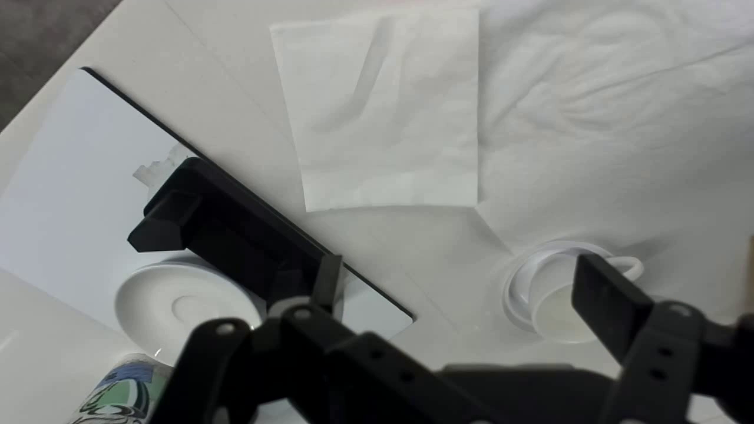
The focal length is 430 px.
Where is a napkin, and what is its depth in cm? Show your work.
Location: (388, 112)
Endpoints: (288, 111), (477, 105)
Size in the image = sqrt((477 - 288)**2 + (111 - 105)**2) = 189 px
Physical size ~ 12.1 cm
Distance = focal length * physical size / size in the image = 430 * 12.1 / 189 = 27.5 cm
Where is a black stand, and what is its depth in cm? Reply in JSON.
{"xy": [235, 242], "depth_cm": 31.4}
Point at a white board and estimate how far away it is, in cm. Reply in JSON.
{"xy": [65, 176], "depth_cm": 31.0}
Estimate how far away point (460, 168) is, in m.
0.296
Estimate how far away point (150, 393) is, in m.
0.388
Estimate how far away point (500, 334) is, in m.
0.386
